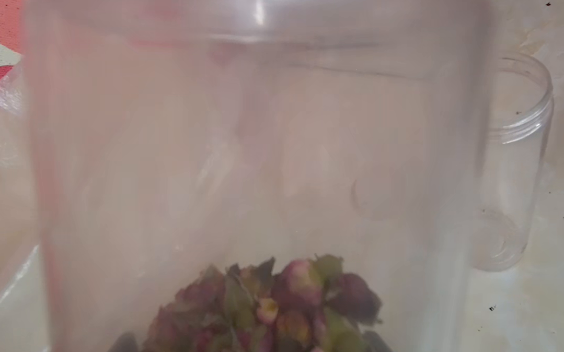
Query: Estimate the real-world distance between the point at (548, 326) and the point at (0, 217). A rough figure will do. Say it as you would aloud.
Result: Seventeen inches.
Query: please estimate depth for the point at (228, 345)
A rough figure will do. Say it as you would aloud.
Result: Ten inches.
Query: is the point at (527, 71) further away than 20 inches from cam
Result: Nope.
